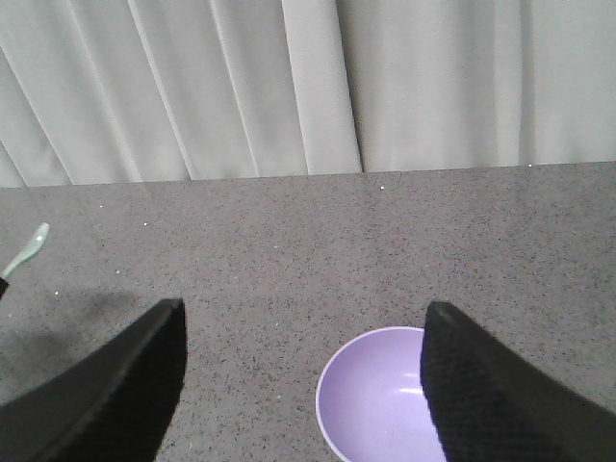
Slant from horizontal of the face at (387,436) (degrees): 7 deg
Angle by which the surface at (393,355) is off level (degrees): 62 deg
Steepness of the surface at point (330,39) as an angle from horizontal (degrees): 89 deg
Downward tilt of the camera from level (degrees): 34 deg
